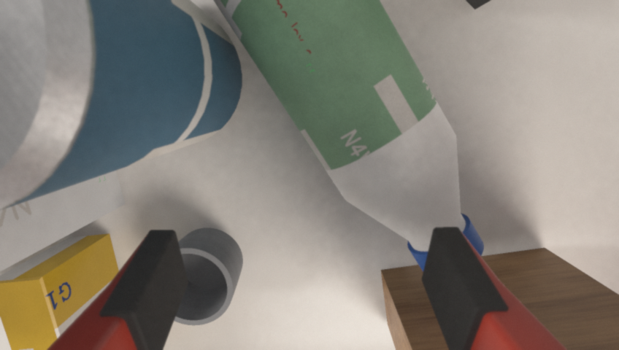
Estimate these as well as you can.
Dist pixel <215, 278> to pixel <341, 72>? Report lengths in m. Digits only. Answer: 0.134
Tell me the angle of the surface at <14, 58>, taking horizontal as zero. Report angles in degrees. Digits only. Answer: 0
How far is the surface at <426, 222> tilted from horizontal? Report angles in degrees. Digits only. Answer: 25
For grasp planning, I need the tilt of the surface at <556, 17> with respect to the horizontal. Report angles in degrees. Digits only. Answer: 0
